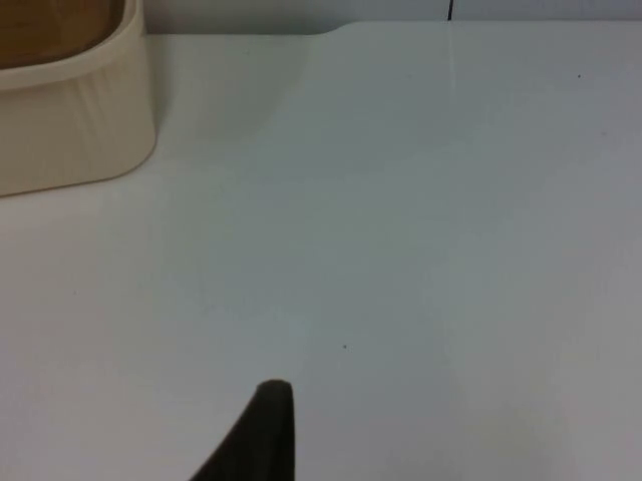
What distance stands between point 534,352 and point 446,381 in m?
0.07

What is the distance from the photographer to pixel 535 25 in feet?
2.36

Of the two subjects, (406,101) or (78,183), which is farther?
(406,101)

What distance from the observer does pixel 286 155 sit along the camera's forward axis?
0.58 metres

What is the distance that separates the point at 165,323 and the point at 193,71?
33.8 cm

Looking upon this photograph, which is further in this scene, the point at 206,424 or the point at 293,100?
the point at 293,100

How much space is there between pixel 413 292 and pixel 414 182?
12.5 cm

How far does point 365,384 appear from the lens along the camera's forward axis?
0.42 metres

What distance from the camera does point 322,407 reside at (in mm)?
414

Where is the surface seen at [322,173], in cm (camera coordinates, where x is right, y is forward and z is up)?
(0.2, 56.6, 7.8)

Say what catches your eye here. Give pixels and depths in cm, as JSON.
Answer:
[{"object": "box", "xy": [71, 130], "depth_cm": 51.1}]

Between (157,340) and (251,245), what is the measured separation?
111mm

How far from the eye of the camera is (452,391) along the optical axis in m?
0.42

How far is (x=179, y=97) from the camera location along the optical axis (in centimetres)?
65.1

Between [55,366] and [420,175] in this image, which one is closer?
[55,366]

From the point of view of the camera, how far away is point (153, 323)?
0.46 metres

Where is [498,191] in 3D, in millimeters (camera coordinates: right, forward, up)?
(157, 542, 59)

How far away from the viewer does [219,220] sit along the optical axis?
53.1cm
